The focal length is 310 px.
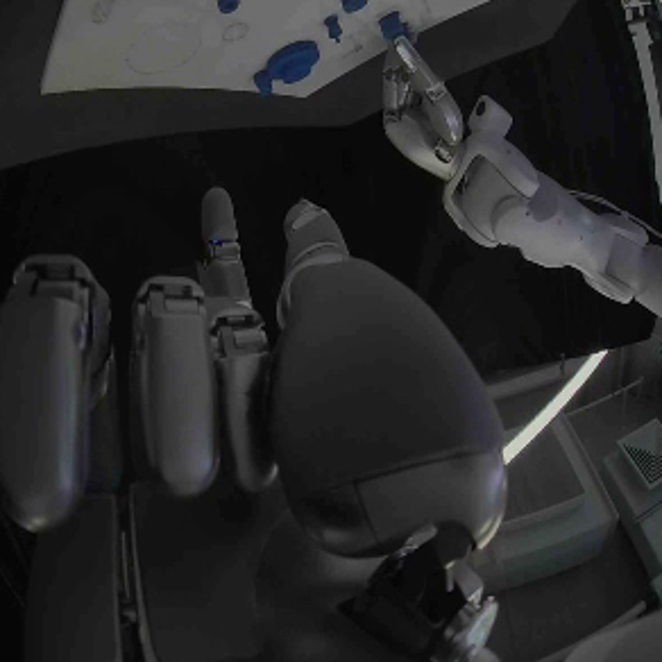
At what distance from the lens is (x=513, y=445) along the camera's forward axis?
4.684ft

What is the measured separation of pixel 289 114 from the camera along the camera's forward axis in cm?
49.9

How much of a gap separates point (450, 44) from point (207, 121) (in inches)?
16.10

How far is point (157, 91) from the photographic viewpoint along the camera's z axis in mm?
230

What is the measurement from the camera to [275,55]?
0.254 metres

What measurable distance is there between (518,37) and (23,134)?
2.570 feet

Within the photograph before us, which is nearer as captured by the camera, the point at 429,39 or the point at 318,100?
the point at 429,39

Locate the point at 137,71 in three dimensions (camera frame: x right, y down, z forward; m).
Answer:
(-0.158, -0.169, 0.175)

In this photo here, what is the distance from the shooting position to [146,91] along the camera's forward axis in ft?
0.718

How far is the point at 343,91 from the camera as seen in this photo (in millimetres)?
481

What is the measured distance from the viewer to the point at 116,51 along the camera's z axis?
140mm

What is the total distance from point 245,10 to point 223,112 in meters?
0.237

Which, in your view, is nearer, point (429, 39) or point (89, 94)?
point (89, 94)

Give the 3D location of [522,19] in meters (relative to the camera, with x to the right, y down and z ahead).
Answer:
(0.337, -0.384, 0.337)

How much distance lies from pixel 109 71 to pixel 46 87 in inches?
2.10

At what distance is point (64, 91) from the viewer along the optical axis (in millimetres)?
149

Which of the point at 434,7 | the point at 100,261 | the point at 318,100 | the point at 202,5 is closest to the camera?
the point at 202,5

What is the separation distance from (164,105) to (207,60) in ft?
0.294

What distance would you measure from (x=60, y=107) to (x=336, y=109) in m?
0.554

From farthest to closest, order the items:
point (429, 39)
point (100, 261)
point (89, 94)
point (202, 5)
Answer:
point (100, 261) > point (429, 39) > point (89, 94) > point (202, 5)

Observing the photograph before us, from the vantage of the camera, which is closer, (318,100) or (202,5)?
(202,5)

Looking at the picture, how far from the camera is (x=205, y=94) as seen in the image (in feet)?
0.932

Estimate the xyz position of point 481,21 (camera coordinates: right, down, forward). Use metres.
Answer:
(0.242, -0.350, 0.325)
